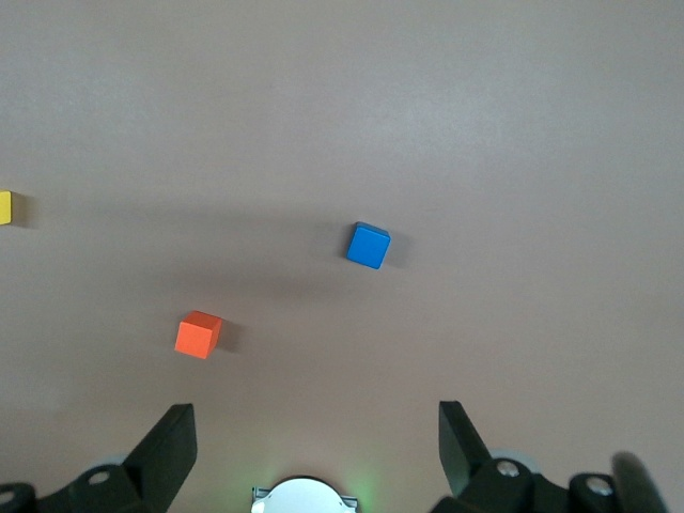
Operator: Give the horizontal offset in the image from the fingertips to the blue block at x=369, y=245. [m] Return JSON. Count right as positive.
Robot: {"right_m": 0.049}
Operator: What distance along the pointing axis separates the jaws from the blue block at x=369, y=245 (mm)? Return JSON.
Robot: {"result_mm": 418}
